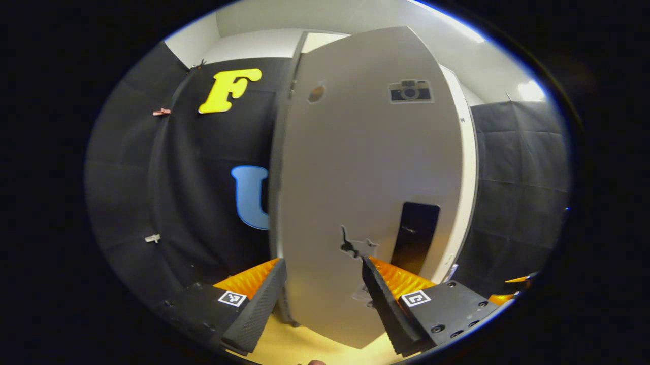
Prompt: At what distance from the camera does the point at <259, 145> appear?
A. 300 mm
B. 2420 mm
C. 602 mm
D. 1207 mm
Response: C. 602 mm

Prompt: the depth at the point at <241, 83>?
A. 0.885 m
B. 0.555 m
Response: B. 0.555 m

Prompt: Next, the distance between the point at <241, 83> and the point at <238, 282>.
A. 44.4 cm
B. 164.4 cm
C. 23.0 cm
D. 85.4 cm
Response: D. 85.4 cm

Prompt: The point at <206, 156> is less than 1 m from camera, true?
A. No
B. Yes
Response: B. Yes

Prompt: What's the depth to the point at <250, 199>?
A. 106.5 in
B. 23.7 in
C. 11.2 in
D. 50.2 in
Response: B. 23.7 in

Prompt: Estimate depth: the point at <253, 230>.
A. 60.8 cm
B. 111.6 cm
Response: A. 60.8 cm

